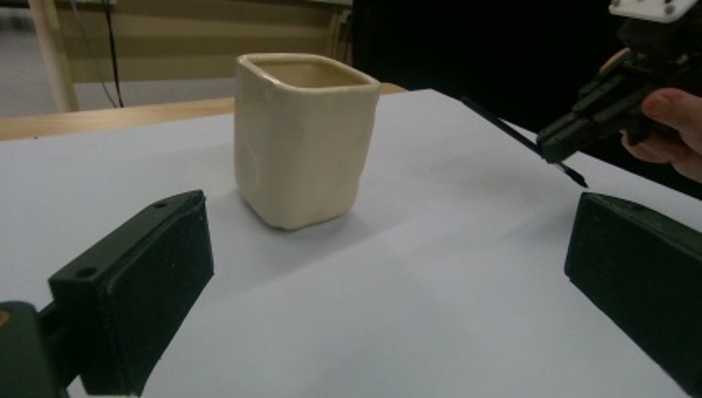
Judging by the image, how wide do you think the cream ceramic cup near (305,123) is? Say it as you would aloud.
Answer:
Ten centimetres
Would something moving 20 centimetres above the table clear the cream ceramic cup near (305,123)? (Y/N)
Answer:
Y
